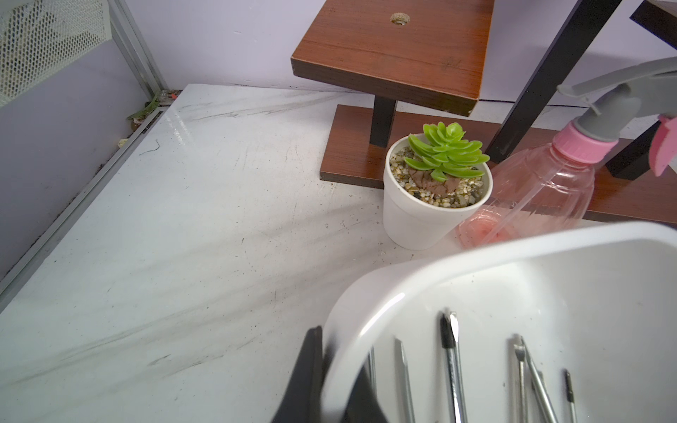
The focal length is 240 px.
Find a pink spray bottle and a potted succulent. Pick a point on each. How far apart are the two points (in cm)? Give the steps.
Pink spray bottle: at (544, 179), depth ≈ 19.0 cm
Potted succulent: at (438, 182), depth ≈ 20.8 cm
Offset in the image plane ≈ 7.7 cm
Depth offset = 20.8 − 19.0 = 1.8 cm
Straight-line distance = √(offset in the image plane² + depth offset²) = √(7.7² + 1.8²) = 7.9 cm
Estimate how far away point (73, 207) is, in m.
0.316
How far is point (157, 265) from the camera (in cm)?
25.4
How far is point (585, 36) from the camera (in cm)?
21.3
